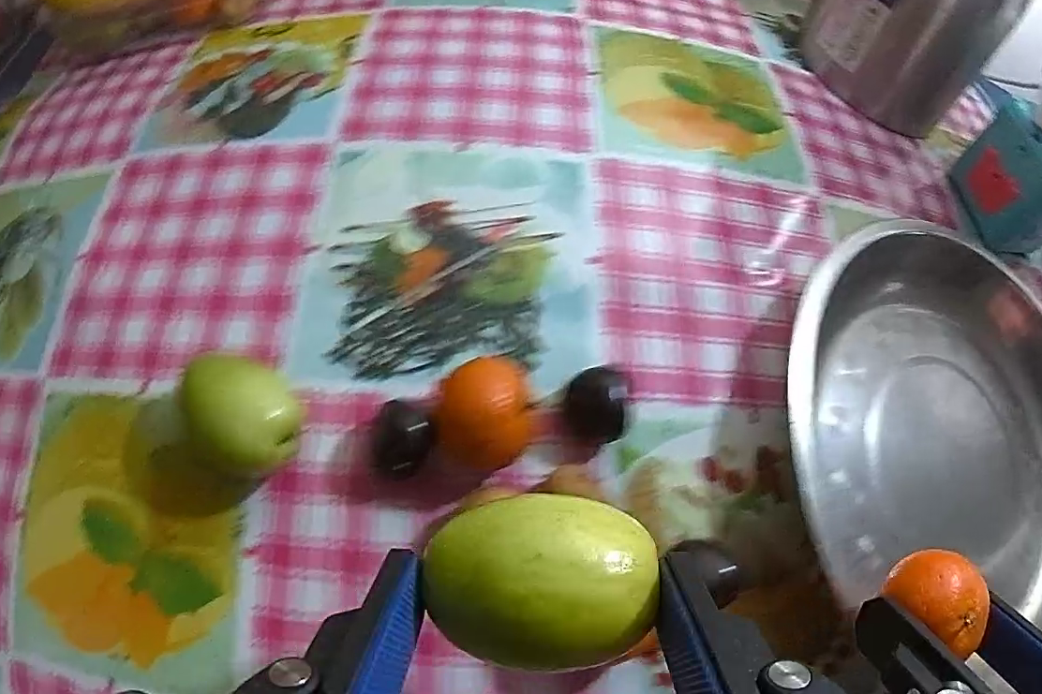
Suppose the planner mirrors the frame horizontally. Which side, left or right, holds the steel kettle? Left
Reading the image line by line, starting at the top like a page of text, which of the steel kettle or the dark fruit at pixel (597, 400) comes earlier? The steel kettle
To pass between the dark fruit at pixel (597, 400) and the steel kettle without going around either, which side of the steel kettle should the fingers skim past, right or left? Left
